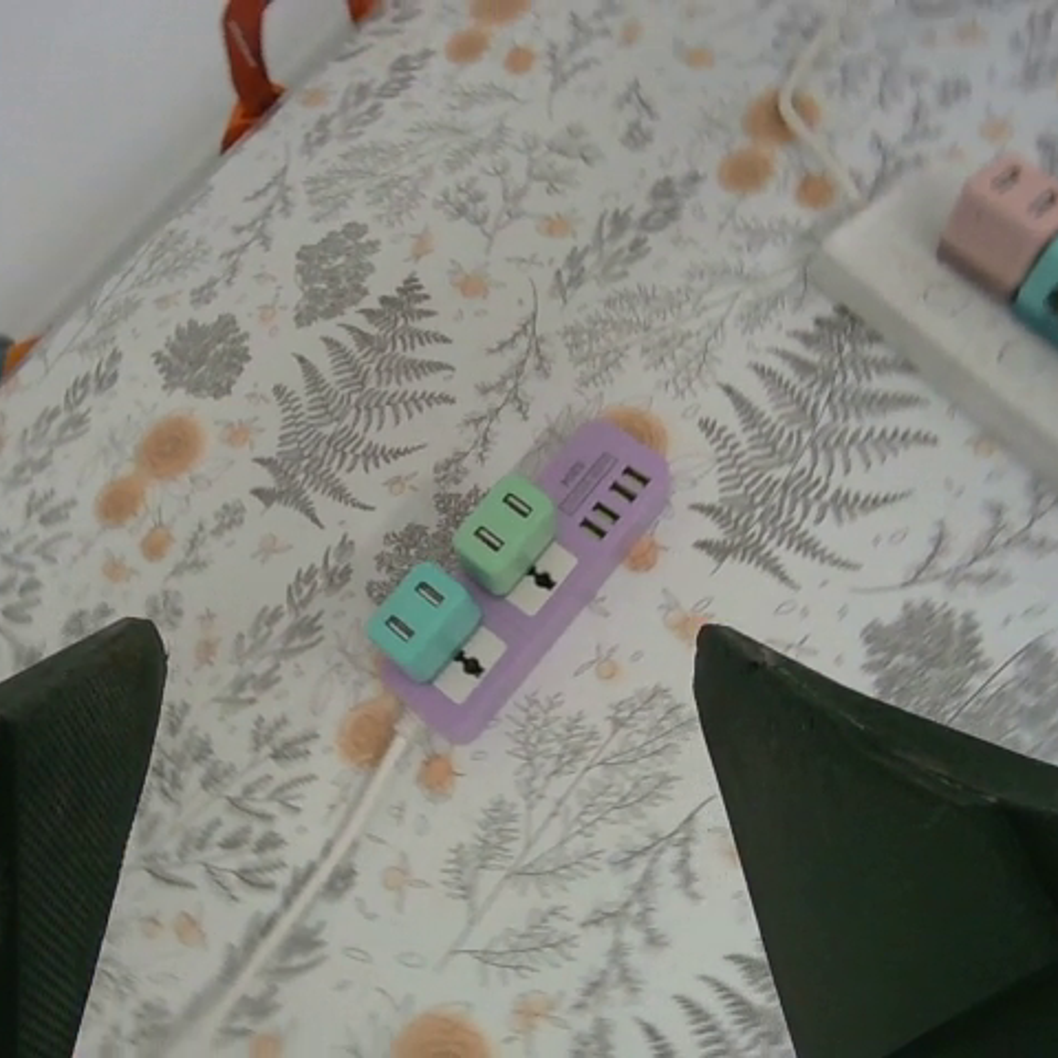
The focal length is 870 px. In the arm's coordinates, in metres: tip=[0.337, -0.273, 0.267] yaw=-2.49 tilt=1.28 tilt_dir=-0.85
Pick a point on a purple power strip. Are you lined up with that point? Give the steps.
Purple power strip: pixel (576, 556)
Spot straight below the gripper: (566, 795)
Offset right in the image: about 0.013 m
Offset up in the image: about 0.098 m
Image right, in the arm's axes = (cos(yaw), sin(yaw)) = (cos(-2.49), sin(-2.49)) = (-0.795, -0.606)
Image up, in the arm's axes = (-sin(yaw), cos(yaw)) = (0.606, -0.795)
Move = offset right * image right + offset up * image up = 0.013 * (-0.795, -0.606) + 0.098 * (0.606, -0.795) = (0.049, -0.086) m
Target = tip + move = (0.337, -0.273) + (0.049, -0.086) = (0.386, -0.359) m
Distance to move = sqrt(0.049^2 + (-0.086)^2) = 0.099 m
Lined up (within 0.02 m)? 0.099 >= 0.02, so no
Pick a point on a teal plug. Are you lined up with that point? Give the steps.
Teal plug: pixel (426, 620)
Spot straight below the gripper: (566, 795)
Offset right in the image: about -0.044 m
Offset up in the image: about 0.059 m
Image right, in the arm's axes = (cos(yaw), sin(yaw)) = (cos(-2.49), sin(-2.49)) = (-0.795, -0.606)
Image up, in the arm's axes = (-sin(yaw), cos(yaw)) = (0.606, -0.795)
Move = offset right * image right + offset up * image up = -0.044 * (-0.795, -0.606) + 0.059 * (0.606, -0.795) = (0.071, -0.020) m
Target = tip + move = (0.337, -0.273) + (0.071, -0.020) = (0.408, -0.293) m
Distance to move = sqrt(0.071^2 + (-0.020)^2) = 0.074 m
Lined up (within 0.02 m)? 0.074 >= 0.02, so no
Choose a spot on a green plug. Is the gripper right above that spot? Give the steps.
Green plug: pixel (508, 532)
Spot straight below the gripper: (566, 795)
Offset right in the image: about -0.010 m
Offset up in the image: about 0.093 m
Image right, in the arm's axes = (cos(yaw), sin(yaw)) = (cos(-2.49), sin(-2.49)) = (-0.795, -0.606)
Image up, in the arm's axes = (-sin(yaw), cos(yaw)) = (0.606, -0.795)
Move = offset right * image right + offset up * image up = -0.010 * (-0.795, -0.606) + 0.093 * (0.606, -0.795) = (0.064, -0.068) m
Target = tip + move = (0.337, -0.273) + (0.064, -0.068) = (0.401, -0.341) m
Distance to move = sqrt(0.064^2 + (-0.068)^2) = 0.093 m
Lined up (within 0.02 m)? 0.093 >= 0.02, so no
